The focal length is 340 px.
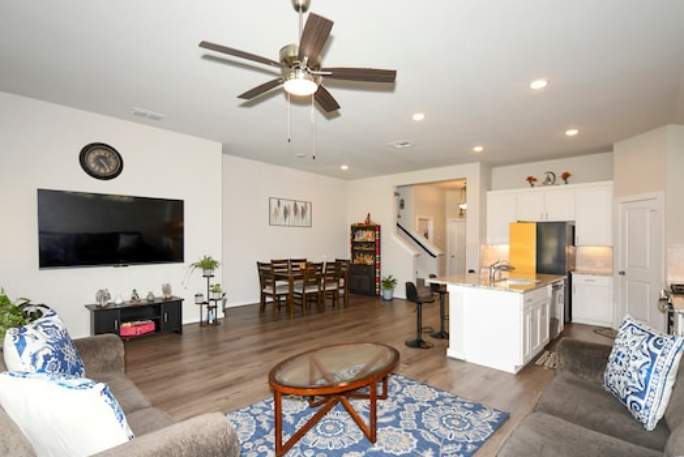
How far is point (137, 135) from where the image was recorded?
15.8 feet

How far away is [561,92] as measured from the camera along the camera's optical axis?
3515 mm

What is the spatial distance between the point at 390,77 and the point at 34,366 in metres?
2.59

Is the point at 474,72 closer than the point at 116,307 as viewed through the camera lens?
Yes

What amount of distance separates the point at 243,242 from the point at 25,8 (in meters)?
4.80

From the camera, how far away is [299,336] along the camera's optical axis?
477 cm

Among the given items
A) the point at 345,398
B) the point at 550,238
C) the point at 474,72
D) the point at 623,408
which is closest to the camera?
the point at 623,408

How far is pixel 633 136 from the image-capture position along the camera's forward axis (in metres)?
5.00

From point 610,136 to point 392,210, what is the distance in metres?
4.30

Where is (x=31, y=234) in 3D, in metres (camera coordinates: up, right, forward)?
(-0.07, -3.65, 4.04)

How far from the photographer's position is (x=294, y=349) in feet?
13.8

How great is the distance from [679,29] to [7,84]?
6018mm

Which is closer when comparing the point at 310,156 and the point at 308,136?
the point at 308,136

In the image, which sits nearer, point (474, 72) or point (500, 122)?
point (474, 72)

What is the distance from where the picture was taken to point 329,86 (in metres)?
3.54

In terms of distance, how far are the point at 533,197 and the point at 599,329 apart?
2.46m

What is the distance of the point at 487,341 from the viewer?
3.61 metres

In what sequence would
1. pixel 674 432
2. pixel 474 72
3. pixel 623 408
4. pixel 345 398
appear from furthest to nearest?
pixel 474 72, pixel 345 398, pixel 623 408, pixel 674 432

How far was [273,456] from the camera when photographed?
7.01 ft

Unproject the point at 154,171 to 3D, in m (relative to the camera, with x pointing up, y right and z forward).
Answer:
(0.82, -2.73, 5.00)

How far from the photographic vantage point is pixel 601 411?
1.74m

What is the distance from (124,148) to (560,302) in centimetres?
665

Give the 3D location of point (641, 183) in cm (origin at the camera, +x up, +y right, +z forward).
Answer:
(65, 432, 488)
